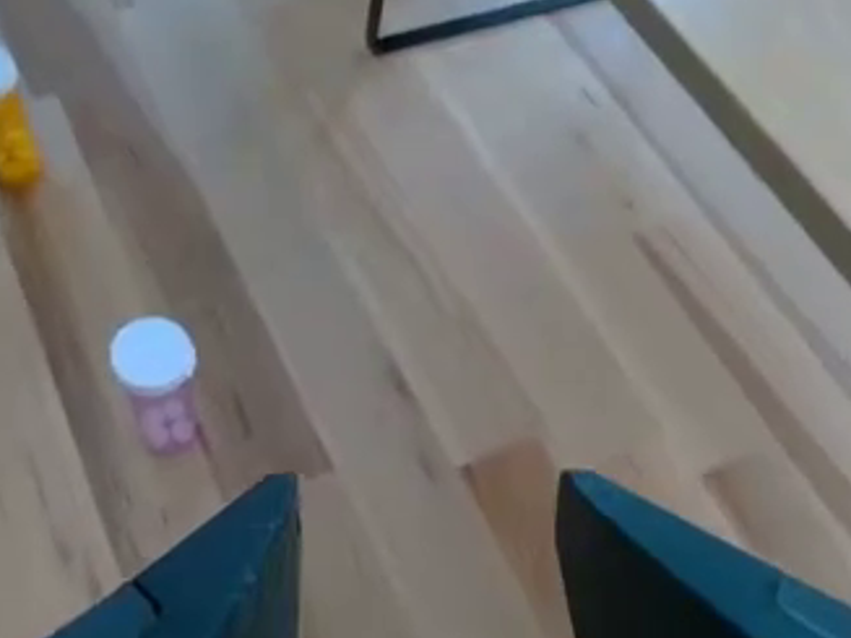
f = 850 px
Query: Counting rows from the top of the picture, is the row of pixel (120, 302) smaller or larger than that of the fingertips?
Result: smaller
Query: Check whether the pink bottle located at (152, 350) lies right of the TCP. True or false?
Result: false
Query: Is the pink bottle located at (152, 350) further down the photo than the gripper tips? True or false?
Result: false
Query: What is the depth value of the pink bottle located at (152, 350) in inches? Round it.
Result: about 11 in
